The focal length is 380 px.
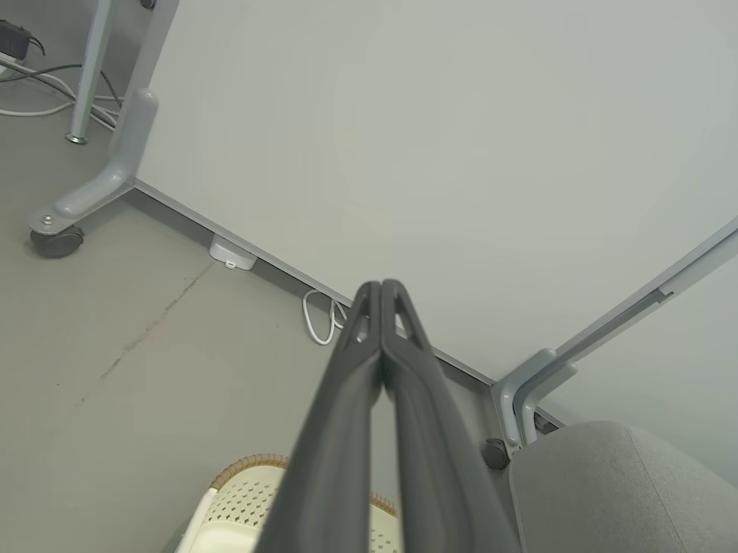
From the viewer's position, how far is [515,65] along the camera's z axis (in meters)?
0.54

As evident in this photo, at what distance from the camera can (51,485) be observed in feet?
1.41

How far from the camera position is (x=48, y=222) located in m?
0.57

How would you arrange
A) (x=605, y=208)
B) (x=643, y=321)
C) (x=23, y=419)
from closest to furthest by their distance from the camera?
1. (x=23, y=419)
2. (x=605, y=208)
3. (x=643, y=321)

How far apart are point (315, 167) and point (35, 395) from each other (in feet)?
1.67

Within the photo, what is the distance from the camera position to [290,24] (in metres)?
0.55

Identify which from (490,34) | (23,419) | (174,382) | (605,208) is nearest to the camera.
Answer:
(23,419)

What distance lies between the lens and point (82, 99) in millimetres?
766

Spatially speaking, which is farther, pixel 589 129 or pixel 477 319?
pixel 477 319

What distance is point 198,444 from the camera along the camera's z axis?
0.55 metres

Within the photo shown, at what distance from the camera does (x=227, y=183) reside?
70.5 cm

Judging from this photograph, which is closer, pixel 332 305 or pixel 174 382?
pixel 174 382

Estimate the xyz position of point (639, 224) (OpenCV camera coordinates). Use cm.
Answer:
(50.5, -9.7, 66.4)

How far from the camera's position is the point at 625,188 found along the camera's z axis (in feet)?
2.06

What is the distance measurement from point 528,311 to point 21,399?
84.6cm

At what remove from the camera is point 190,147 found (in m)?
0.67

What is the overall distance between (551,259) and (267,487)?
622 mm

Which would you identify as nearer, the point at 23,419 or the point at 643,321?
the point at 23,419

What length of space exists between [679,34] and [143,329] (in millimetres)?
927

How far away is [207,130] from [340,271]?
35.5cm

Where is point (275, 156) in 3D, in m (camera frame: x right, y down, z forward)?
(-0.164, -0.213, 0.665)

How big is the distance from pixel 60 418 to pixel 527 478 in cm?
69.9

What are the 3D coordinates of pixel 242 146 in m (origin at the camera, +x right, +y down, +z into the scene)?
(-0.221, -0.229, 0.661)
